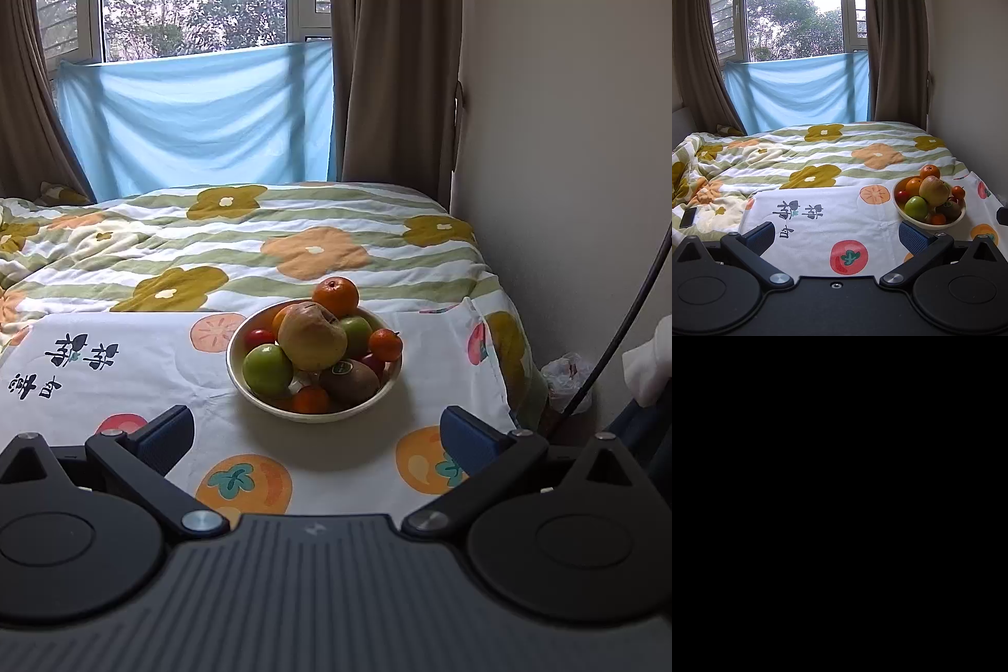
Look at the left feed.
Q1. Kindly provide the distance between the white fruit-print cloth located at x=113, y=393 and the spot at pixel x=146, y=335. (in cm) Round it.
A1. 11 cm

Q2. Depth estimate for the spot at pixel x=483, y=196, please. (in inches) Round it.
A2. 50 in

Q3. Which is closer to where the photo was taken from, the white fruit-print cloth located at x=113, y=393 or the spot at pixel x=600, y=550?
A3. the spot at pixel x=600, y=550

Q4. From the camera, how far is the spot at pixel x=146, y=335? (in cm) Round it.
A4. 50 cm

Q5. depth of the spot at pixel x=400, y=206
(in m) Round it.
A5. 1.28 m

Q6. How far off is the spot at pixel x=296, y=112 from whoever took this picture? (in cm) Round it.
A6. 148 cm

